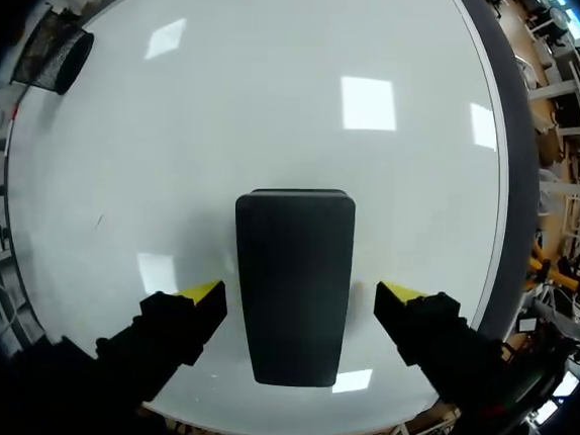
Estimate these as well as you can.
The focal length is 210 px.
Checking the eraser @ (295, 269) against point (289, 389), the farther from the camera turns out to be point (289, 389).
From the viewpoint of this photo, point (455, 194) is 4.4 inches away.
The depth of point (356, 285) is 4.9 inches.
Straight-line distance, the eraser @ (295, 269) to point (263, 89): 3.8 inches.
